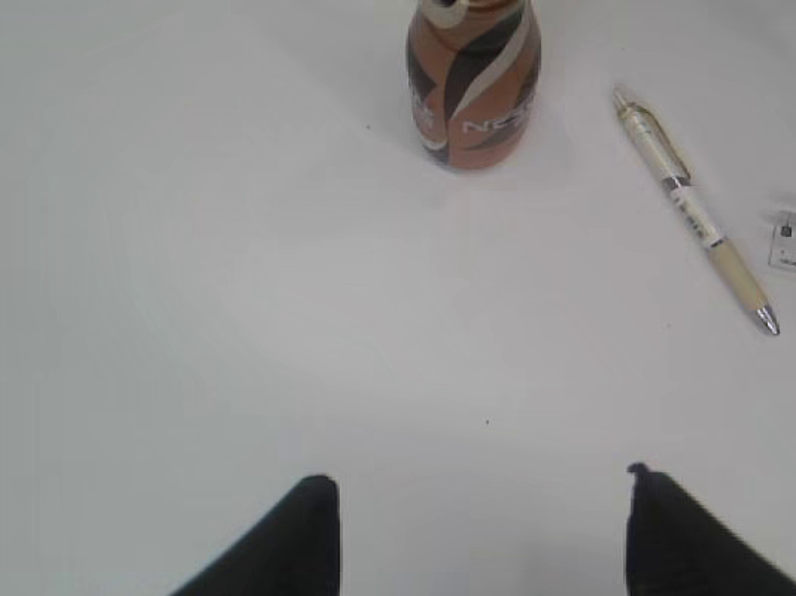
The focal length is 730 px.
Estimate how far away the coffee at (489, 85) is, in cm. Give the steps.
True size ~ 5.3 cm
Opposite edges: (409, 85), (535, 85)
Size in pixels = 535 - 409 = 126 px
Depth = focal length * true size / size in pixels = 730 * 5.3 / 126 = 30.7 cm
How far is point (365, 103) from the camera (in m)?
0.378
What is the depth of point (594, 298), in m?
0.372
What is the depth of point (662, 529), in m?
0.100
